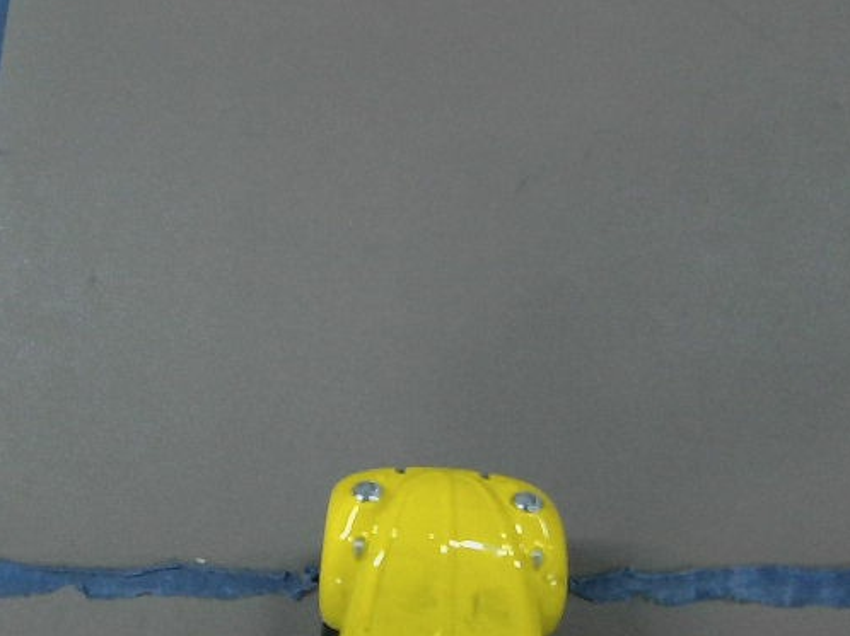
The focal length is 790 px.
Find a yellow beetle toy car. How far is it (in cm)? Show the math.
Location: (444, 560)
Edges: (320, 594), (565, 594)
Apparent size = 565 - 320 = 245 px
Real size ≈ 4.6 cm
Depth = focal length * real size / apparent size = 790 * 4.6 / 245 = 14.8 cm
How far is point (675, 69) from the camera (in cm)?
23.5
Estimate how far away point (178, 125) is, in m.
0.241
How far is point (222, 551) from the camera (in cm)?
20.5
